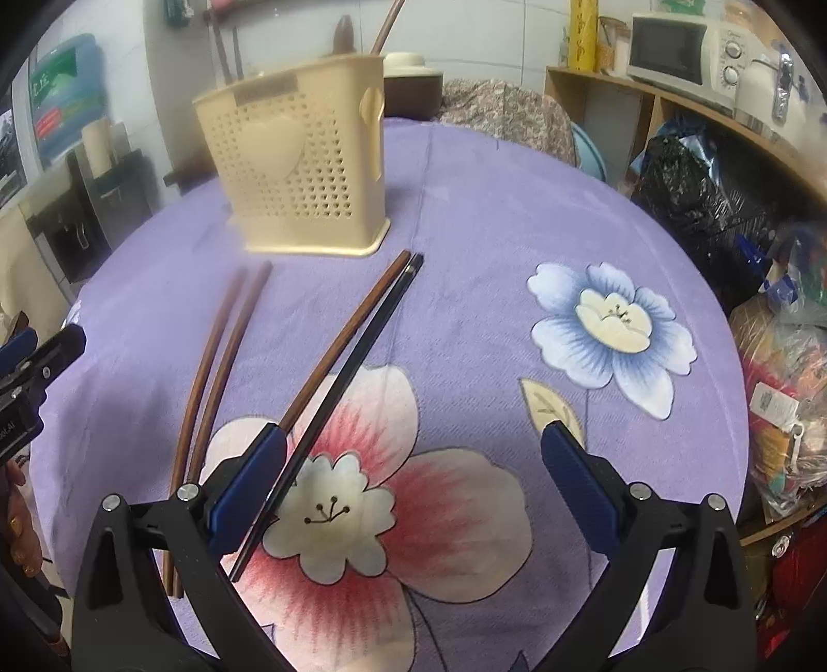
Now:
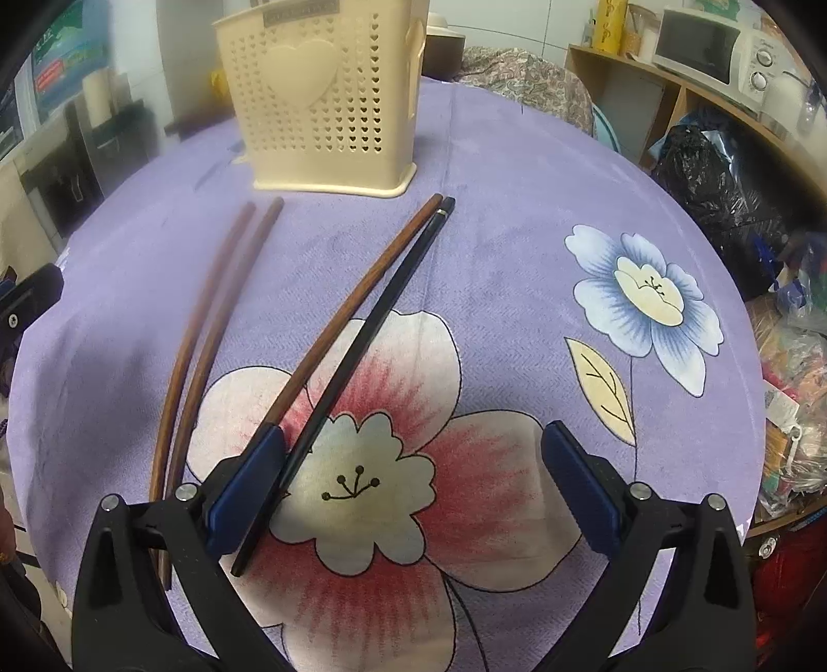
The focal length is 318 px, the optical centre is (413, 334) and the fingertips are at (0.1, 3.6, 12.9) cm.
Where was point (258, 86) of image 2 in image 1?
[239, 160]
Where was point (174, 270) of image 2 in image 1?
[180, 329]
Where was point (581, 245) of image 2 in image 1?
[543, 284]
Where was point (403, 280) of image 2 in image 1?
[372, 337]
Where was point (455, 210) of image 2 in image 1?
[424, 264]
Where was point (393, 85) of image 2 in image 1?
[354, 155]
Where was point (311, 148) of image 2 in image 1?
[291, 215]
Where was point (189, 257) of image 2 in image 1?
[192, 318]
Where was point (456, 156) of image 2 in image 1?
[427, 205]
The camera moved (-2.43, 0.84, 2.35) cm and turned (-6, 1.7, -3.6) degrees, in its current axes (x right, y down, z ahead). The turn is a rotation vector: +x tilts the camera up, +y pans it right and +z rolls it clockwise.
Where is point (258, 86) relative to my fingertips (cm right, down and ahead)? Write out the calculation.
Match in image 1: (239, 160)
Lens distortion: too large to triangulate
Depth ≈ 14.6 cm
Right of the camera ≈ -10.5 cm
Down from the camera ≈ -16.7 cm
From the fingertips = (right, down, depth) − fingertips = (-10.5, -16.7, 14.6) − (0.1, 3.6, 12.9) = (-10.6, -20.3, 1.7) cm
Would closing now pinch that exact spot? no
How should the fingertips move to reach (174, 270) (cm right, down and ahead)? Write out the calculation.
Match in image 1: (180, 329)
Lens distortion: too large to triangulate
Depth ≈ 16.8 cm
Right of the camera ≈ -16.2 cm
Down from the camera ≈ -4.3 cm
From the fingertips = (right, down, depth) − fingertips = (-16.2, -4.3, 16.8) − (0.1, 3.6, 12.9) = (-16.3, -7.9, 3.9) cm
Would closing now pinch that exact spot? no
